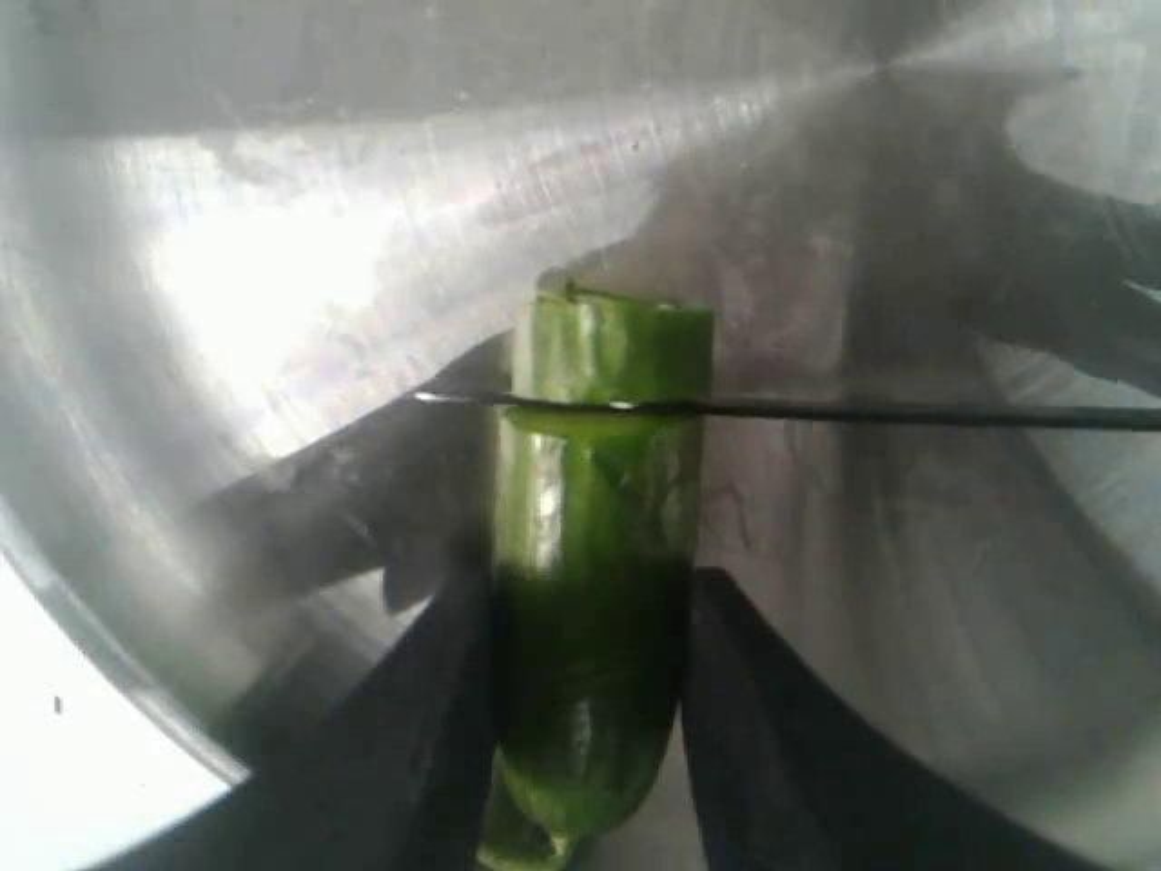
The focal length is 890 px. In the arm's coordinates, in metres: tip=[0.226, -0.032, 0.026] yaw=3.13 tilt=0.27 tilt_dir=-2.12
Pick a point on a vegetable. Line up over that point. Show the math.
Vegetable: at (597, 601)
Spot straight below the gripper: (589, 633)
Gap right in the image ≈ -0.001 m
Gap up in the image ≈ 0.011 m
Image right, in the arm's axes = (cos(yaw), sin(yaw)) = (cos(3.13), sin(3.13)) = (-1.000, 0.012)
Image up, in the arm's axes = (-sin(yaw), cos(yaw)) = (-0.012, -1.000)
Move = gap right × image right + gap up × image up = -0.001 × (-1.000, 0.012) + 0.011 × (-0.012, -1.000) = (0.001, -0.011) m
Goal = tip + move = (0.226, -0.032) + (0.001, -0.011) = (0.227, -0.043) m
Length of the move = √(0.001² + (-0.011)²) = 0.011 m
Lined up to begin with (within 0.02 m)? 0.011 < 0.02, so yes
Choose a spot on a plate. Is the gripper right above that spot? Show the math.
Plate: at (256, 327)
Spot straight below the gripper: (589, 633)
Gap right in the image ≈ -0.042 m
Gap up in the image ≈ 0.041 m
Image right, in the arm's axes = (cos(yaw), sin(yaw)) = (cos(3.13), sin(3.13)) = (-1.000, 0.012)
Image up, in the arm's axes = (-sin(yaw), cos(yaw)) = (-0.012, -1.000)
Move = gap right × image right + gap up × image up = -0.042 × (-1.000, 0.012) + 0.041 × (-0.012, -1.000) = (0.042, -0.042) m
Goal = tip + move = (0.226, -0.032) + (0.042, -0.042) = (0.268, -0.074) m
Length of the move = √(0.042² + (-0.042)²) = 0.059 m
Lined up (within 0.02 m)? 0.059 ≥ 0.02, so no
